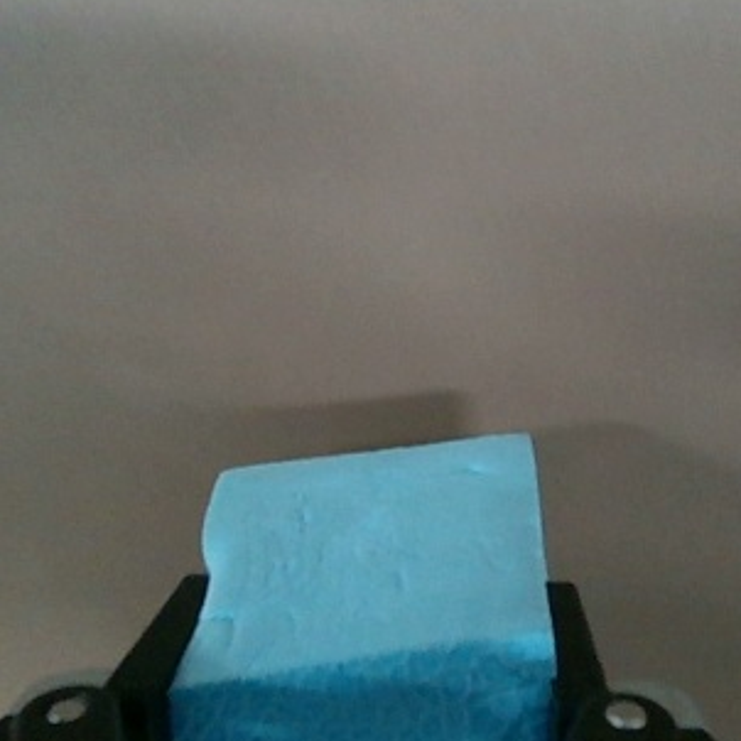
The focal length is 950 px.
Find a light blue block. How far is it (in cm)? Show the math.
Location: (361, 690)
Edges: (187, 655), (553, 655)
Size in the image = 553 - 187 = 366 px
True size ≈ 4.7 cm
Distance from the camera = focal length · true size / size in the image = 950 · 4.7 / 366 = 12.2 cm
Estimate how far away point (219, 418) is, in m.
0.21
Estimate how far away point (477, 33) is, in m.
0.18
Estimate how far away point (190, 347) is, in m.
0.20
